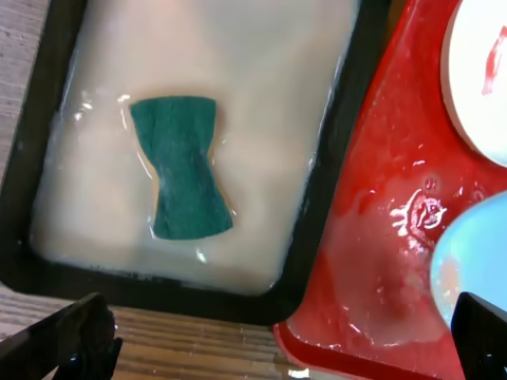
> Need the left-right offset of the beige tray @ (17, 215) wrt the fingertips. Report lengths in meters. Roughly is fine. Return JSON. Use signs: + is right.
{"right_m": -0.16}
> Would the beige tray @ (17, 215) remain out ahead of the end effector after it moves 0.2 meters forward? Return JSON.
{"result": false}
> What distance lies between the green sponge @ (186, 167) and the tips of the gripper? Report lengths in meters. Roughly is fine. Return JSON.
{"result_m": 0.16}
